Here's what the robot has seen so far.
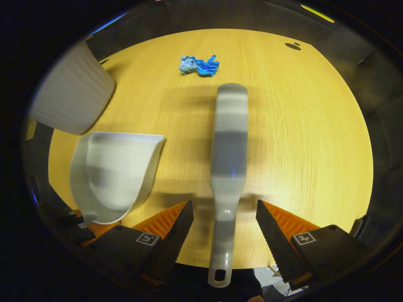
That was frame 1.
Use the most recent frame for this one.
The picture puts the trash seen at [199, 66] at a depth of 8.0 inches.
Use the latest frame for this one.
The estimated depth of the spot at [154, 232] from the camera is 3.2 inches.
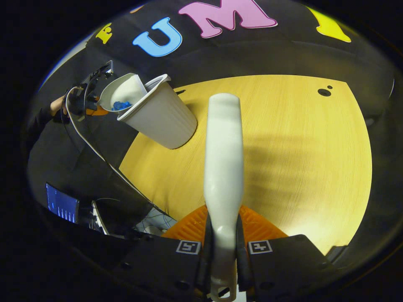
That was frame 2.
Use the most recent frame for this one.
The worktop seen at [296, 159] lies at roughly 9.9 inches from the camera.
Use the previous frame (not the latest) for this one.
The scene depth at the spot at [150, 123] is 8.3 inches.
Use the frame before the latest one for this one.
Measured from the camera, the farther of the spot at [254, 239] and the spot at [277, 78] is the spot at [277, 78].
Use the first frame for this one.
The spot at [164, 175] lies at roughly 7.3 inches from the camera.
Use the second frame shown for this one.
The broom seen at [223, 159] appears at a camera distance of 4.2 inches.
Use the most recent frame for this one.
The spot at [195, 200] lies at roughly 13.5 inches from the camera.
